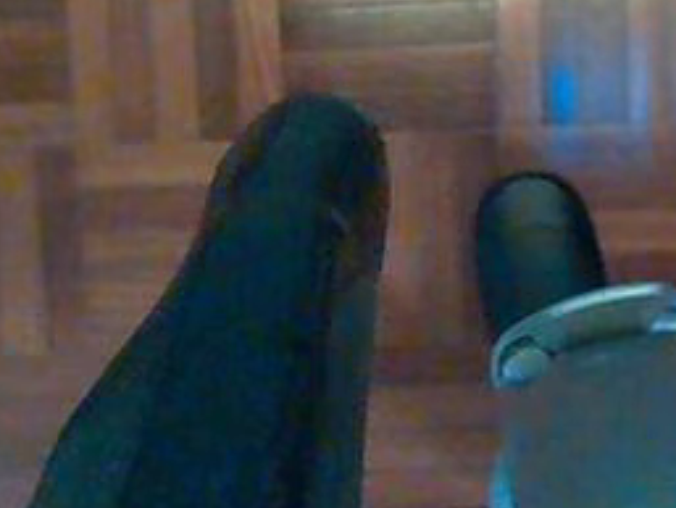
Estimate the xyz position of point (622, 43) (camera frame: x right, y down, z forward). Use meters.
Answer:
(0.165, -0.122, 0.602)

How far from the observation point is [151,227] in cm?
66.4

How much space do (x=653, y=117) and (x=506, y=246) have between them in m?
0.119

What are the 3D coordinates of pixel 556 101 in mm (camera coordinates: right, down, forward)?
(127, -89, 614)

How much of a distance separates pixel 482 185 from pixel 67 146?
248 mm

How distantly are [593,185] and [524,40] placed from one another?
9.4 cm

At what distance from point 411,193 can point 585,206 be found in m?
0.103

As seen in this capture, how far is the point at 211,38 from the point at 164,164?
80 mm

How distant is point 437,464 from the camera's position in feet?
2.179

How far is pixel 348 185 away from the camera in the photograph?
3.47 inches

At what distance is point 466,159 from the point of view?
62.8 cm

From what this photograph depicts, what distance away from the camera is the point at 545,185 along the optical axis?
0.610 m

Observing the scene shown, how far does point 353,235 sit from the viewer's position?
0.085 m

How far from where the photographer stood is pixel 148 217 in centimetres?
66.3

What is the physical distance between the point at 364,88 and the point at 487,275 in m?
0.132

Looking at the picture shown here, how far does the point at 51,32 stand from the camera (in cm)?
65.0

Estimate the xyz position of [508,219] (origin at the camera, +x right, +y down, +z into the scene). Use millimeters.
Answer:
(96, -19, 601)

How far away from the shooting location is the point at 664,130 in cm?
60.8
